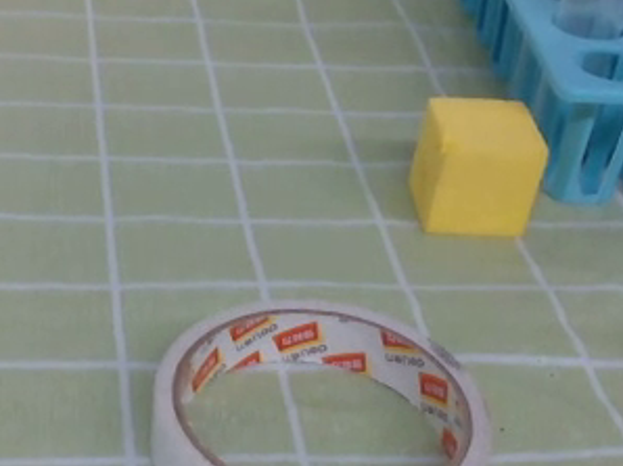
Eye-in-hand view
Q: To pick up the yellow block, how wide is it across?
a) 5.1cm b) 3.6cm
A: a)
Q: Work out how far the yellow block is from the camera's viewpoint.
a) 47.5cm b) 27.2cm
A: a)
